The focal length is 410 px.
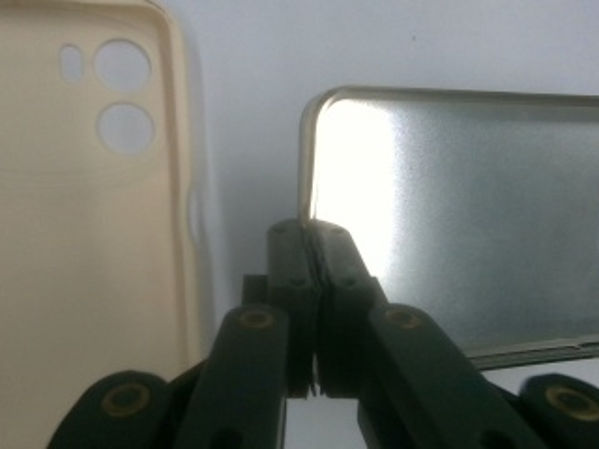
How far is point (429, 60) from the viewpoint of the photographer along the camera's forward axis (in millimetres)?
171

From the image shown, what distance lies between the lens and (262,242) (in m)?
0.144

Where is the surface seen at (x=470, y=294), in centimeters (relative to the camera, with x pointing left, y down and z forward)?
(-4.2, 1.7, 10.4)

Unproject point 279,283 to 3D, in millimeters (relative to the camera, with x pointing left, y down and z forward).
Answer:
(4, 11, 75)

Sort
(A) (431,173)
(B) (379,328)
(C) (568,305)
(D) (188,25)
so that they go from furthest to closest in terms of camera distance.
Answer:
1. (D) (188,25)
2. (C) (568,305)
3. (A) (431,173)
4. (B) (379,328)

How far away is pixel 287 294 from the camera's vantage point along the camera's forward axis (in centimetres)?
7.3

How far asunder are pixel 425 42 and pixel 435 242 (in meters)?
0.110

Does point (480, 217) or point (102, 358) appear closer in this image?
point (480, 217)

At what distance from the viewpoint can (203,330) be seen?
135 millimetres

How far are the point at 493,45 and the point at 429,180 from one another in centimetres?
12.5

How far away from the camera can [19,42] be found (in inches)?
4.66

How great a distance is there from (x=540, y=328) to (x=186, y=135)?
12.0 centimetres

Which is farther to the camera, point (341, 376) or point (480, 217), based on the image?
point (480, 217)

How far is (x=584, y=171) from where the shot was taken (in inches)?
4.09

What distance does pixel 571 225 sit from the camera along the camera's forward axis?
107 mm

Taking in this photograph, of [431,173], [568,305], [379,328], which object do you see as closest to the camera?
[379,328]

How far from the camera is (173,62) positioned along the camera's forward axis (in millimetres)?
134

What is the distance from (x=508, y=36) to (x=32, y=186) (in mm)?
199

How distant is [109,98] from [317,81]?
7.4 cm

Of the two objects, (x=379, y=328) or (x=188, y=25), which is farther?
(x=188, y=25)

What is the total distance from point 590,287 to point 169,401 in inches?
4.56

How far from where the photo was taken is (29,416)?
115 millimetres

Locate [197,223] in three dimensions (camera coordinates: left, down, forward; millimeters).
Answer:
(35, 0, 136)
